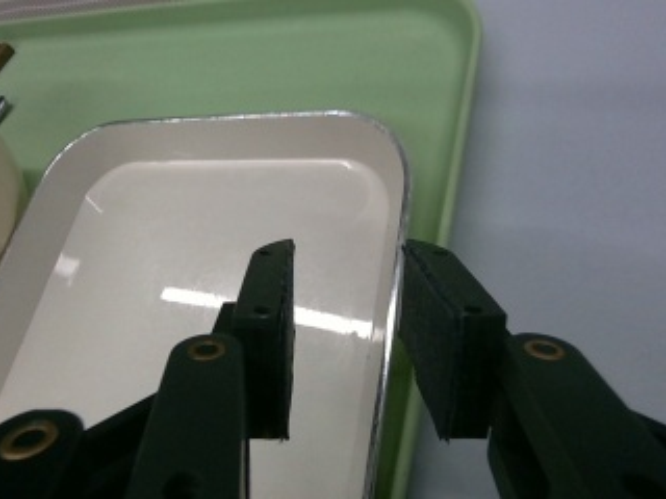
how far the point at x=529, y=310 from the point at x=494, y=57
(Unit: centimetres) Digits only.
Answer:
10
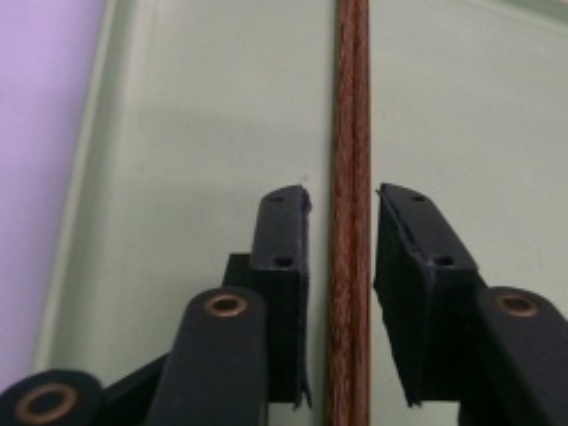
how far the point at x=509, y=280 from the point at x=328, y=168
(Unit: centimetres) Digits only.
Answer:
7
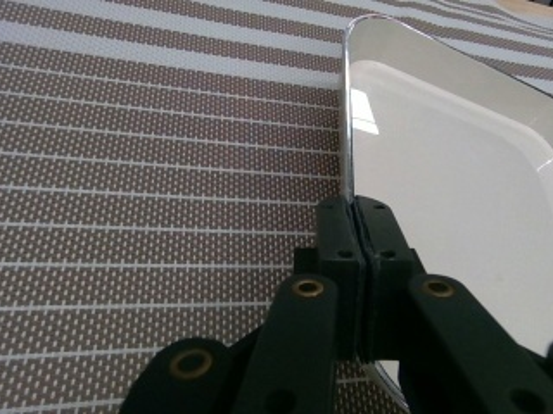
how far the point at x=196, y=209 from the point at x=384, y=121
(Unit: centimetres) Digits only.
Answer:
10
